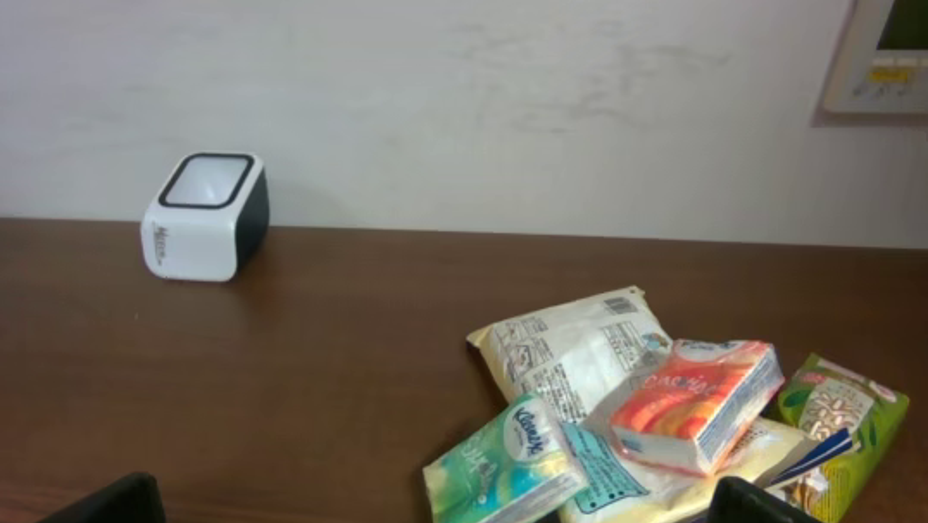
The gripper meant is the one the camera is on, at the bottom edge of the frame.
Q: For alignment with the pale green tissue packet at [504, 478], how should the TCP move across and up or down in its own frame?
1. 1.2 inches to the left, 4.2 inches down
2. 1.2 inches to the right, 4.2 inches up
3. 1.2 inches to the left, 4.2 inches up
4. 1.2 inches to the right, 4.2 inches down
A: 4.
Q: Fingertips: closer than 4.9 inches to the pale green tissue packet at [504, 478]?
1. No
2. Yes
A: 1.
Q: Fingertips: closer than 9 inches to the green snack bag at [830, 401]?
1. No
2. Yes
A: 1.
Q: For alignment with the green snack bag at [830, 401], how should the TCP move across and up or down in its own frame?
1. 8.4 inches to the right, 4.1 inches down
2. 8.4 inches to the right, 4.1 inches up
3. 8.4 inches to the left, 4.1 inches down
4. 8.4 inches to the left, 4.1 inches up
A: 1.
